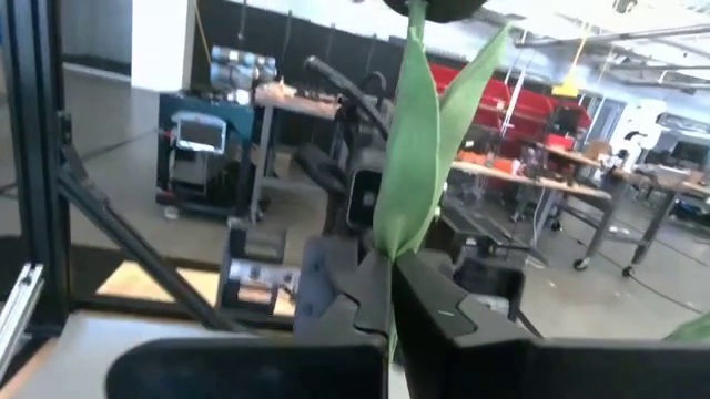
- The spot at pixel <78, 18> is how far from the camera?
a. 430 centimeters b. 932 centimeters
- a. 430 centimeters
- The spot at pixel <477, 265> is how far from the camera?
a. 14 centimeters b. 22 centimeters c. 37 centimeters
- b. 22 centimeters
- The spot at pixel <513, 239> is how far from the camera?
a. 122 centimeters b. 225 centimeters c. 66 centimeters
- b. 225 centimeters
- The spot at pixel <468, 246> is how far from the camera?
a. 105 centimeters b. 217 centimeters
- b. 217 centimeters
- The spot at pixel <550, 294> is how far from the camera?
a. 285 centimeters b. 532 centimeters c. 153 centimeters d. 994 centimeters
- a. 285 centimeters
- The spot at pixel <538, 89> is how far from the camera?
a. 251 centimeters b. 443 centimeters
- b. 443 centimeters
